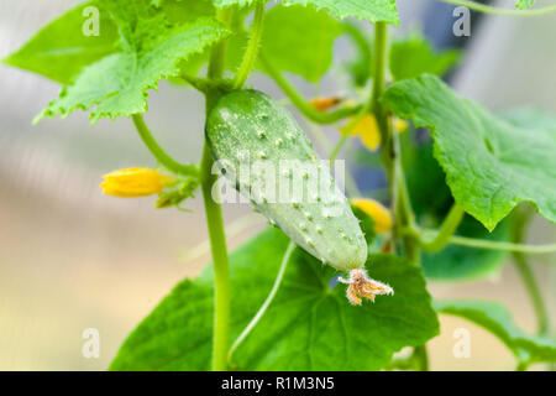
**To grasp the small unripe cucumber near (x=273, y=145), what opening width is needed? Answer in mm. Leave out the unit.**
31

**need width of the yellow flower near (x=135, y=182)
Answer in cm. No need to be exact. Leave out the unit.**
1

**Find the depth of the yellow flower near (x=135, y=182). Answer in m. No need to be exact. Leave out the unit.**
0.39

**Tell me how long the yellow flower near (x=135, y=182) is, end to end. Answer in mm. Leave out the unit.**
31

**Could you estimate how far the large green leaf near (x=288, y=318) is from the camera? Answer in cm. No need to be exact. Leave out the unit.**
44

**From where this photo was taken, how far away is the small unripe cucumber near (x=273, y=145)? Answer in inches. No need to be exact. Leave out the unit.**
14

